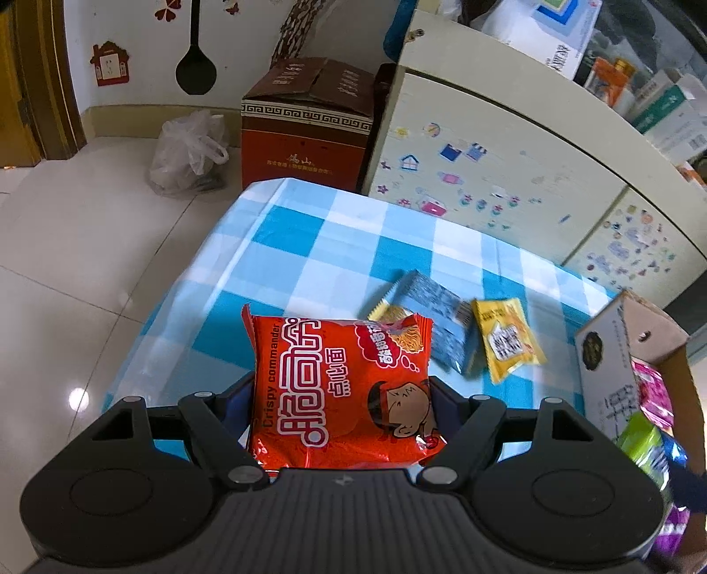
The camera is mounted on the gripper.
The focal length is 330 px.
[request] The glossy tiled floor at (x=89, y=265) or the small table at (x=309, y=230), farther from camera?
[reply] glossy tiled floor
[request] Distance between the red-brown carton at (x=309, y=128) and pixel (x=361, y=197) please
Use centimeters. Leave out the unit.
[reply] 20.5
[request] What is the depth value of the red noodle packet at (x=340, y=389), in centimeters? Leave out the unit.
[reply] 12.3
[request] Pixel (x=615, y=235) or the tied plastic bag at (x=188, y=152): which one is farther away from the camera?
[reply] tied plastic bag at (x=188, y=152)
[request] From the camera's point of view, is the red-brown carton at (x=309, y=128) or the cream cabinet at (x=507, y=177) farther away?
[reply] red-brown carton
